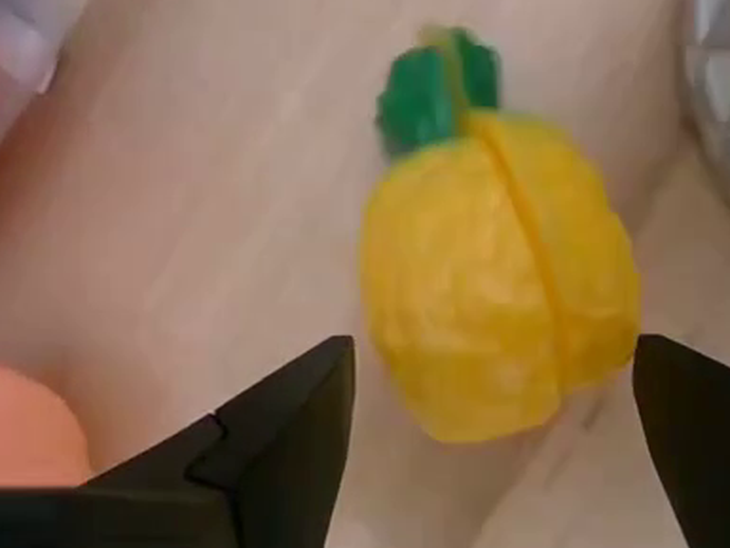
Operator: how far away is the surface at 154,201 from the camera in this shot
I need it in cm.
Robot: 15 cm
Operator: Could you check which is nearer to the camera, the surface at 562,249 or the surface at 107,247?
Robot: the surface at 562,249
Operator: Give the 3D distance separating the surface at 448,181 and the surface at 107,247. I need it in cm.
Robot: 9 cm
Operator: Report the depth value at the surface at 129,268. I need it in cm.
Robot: 15 cm
